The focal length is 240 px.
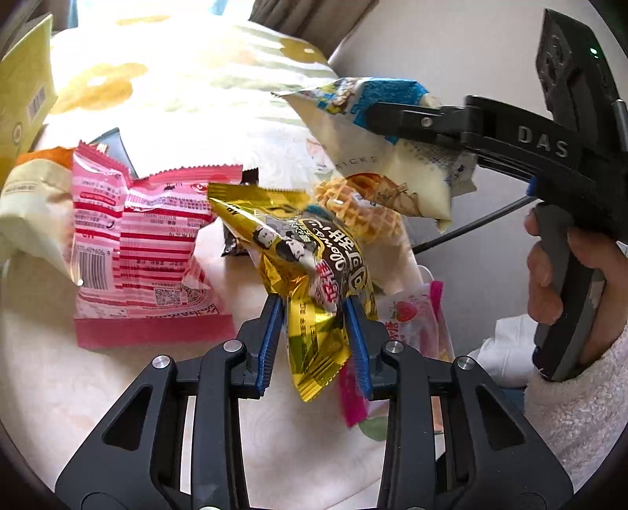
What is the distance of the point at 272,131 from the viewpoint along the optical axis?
20.03 inches

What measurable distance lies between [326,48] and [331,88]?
136.6 cm

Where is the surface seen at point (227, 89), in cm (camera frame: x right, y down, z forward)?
(-25.2, -44.7, 57.3)

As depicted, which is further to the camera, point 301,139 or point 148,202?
point 301,139

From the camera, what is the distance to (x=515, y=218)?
21.57 inches

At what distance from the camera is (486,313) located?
0.625m

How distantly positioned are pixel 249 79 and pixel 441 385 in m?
0.843

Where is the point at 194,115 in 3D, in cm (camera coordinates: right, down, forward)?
(-29.4, -31.1, 48.2)

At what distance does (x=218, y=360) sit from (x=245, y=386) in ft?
0.042

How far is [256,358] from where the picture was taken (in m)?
0.074

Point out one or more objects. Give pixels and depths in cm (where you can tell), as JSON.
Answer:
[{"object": "gold snack packet", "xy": [310, 275], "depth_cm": 10.9}, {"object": "table", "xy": [59, 392]}]

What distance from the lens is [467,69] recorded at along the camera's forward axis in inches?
20.43

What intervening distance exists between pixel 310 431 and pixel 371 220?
7.92 inches

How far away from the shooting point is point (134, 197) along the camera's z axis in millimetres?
111

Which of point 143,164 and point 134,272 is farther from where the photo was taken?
point 143,164

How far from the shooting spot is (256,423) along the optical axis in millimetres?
134

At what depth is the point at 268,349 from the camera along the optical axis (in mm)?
79

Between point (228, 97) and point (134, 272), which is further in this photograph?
point (228, 97)
